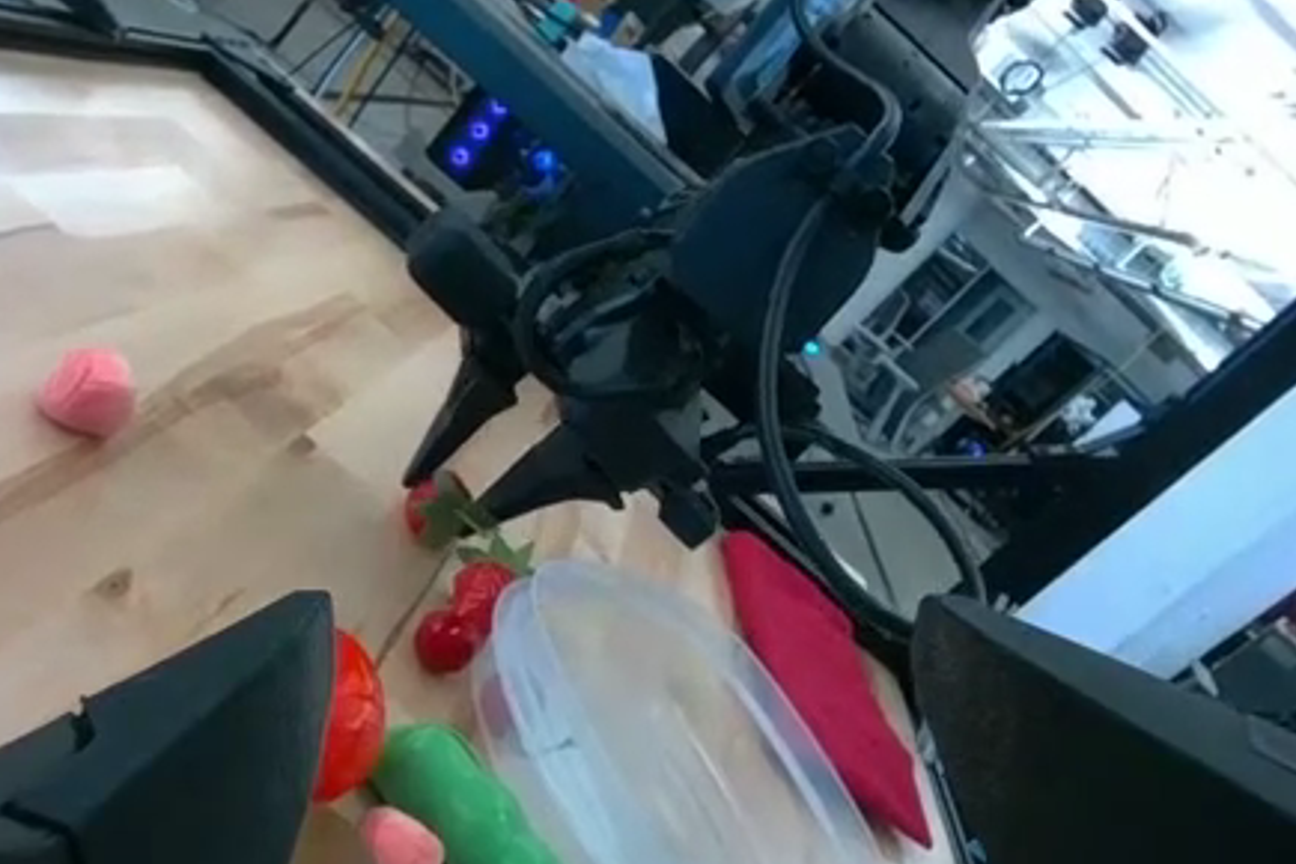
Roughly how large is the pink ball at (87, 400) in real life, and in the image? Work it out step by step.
Actual span ≈ 3.3 cm
Edge pixels: (77, 431), (104, 349)
Span in pixels = √((104 - 77)² + (431 - 349)²) = 86 px
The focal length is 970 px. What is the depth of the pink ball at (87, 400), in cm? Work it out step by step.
Distance = focal length · actual span / span in pixels = 970 · 3.3 / 86 = 37.2 cm
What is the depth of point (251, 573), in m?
0.381
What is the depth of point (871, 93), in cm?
36.5
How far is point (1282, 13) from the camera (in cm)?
415.0
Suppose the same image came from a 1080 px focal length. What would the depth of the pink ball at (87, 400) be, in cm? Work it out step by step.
Distance = focal length · actual span / span in pixels = 1080 · 3.3 / 86 = 41.4 cm
